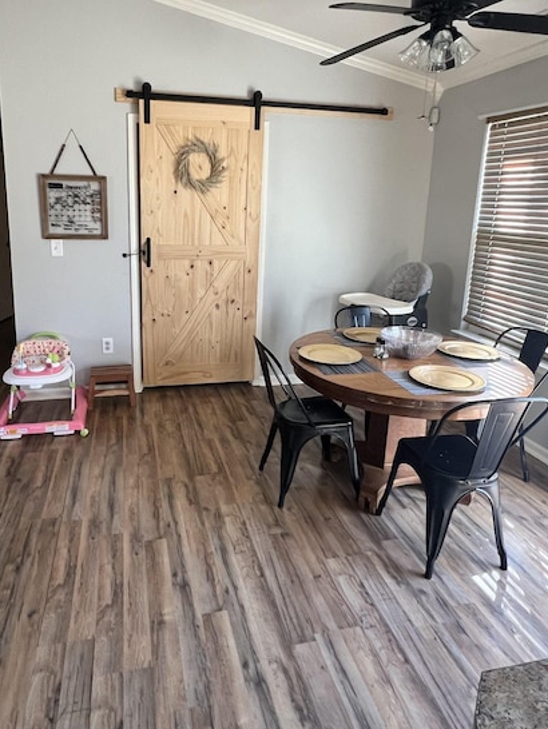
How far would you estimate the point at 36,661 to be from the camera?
5.46 feet

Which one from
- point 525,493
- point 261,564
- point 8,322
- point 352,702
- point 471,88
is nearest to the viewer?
point 352,702

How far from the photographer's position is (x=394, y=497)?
2779 millimetres

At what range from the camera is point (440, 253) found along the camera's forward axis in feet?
13.3

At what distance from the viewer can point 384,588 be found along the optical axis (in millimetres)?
2124

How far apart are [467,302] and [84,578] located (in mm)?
3233

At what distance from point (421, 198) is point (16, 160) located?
327 centimetres

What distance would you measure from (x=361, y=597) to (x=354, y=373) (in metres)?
0.93

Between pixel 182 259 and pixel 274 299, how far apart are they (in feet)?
2.86

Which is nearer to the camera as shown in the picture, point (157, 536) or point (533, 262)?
point (157, 536)

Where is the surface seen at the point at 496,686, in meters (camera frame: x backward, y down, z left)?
(-0.70, 0.41, -0.29)

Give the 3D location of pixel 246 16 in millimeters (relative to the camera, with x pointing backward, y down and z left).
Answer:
(-3206, -2540, 200)

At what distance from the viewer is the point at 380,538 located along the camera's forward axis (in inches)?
95.6

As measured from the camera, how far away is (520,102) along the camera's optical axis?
10.3 feet

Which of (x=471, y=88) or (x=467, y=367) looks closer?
(x=467, y=367)

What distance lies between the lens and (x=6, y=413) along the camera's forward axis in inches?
122

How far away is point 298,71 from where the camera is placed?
138 inches

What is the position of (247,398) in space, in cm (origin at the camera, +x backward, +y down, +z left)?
(-388, 25, 23)

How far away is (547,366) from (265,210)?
2241 millimetres

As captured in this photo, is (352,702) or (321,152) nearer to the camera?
(352,702)

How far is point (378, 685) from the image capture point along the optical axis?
1.72 meters

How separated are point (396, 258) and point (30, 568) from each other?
3556mm

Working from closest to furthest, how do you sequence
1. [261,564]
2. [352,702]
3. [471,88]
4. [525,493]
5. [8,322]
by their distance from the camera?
1. [352,702]
2. [261,564]
3. [525,493]
4. [471,88]
5. [8,322]
